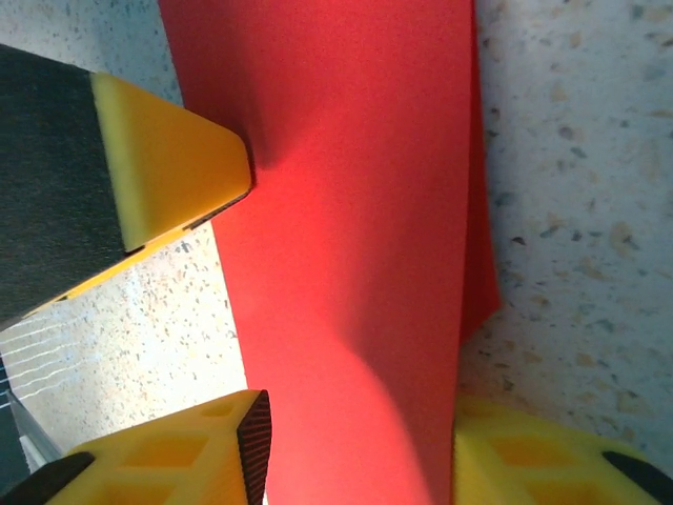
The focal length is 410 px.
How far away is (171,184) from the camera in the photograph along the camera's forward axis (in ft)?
0.286

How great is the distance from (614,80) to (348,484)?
0.122 metres

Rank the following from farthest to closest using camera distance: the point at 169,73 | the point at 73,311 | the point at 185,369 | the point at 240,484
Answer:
the point at 73,311, the point at 185,369, the point at 169,73, the point at 240,484

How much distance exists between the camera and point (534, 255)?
7.6 cm

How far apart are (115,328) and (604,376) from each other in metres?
0.238

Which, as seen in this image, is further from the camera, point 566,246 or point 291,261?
point 291,261

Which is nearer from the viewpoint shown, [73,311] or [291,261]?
[291,261]

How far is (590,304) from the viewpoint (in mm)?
72

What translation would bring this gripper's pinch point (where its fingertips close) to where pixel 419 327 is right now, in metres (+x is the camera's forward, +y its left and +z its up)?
(0.001, -0.017, 0.018)

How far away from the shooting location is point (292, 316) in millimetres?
124

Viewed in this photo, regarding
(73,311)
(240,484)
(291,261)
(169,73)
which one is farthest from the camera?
(73,311)

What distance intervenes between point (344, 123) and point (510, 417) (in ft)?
0.228

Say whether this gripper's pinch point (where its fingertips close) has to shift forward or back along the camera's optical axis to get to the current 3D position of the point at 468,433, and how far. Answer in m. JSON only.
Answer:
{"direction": "back", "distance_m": 0.025}

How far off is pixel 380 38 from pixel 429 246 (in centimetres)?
4.4

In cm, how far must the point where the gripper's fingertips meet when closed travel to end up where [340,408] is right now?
2.9

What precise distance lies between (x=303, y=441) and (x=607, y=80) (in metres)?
0.127

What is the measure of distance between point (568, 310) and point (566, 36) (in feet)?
0.153

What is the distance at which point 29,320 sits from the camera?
376 millimetres

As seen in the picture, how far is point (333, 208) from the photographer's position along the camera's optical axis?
0.103 metres

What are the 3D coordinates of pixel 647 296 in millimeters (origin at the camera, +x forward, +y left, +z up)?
(67, -51, -6)

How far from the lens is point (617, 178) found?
2.58 inches

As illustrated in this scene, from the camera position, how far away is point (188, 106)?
13.2cm

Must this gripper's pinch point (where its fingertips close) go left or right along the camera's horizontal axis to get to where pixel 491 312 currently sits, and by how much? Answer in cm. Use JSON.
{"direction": "right", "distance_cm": 3.0}

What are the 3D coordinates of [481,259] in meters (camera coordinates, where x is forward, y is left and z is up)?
(0.082, -0.028, -0.001)

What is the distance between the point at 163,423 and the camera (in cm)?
7.2

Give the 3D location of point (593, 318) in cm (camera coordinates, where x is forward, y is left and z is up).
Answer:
(7.3, -4.5, -1.1)

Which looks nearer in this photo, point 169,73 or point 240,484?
point 240,484
